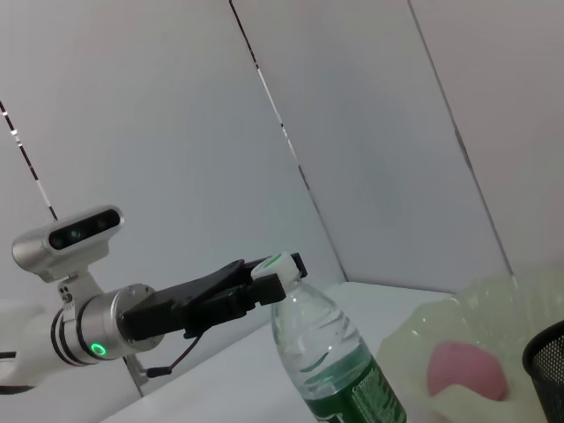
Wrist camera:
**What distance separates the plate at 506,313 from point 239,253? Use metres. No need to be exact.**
0.49 metres

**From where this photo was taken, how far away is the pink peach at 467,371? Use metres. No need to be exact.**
0.45 metres

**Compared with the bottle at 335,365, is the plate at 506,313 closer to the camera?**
no

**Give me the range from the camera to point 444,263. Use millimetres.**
726 millimetres

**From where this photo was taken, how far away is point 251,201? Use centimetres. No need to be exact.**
93 centimetres

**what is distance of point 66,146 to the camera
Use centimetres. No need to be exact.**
82 centimetres

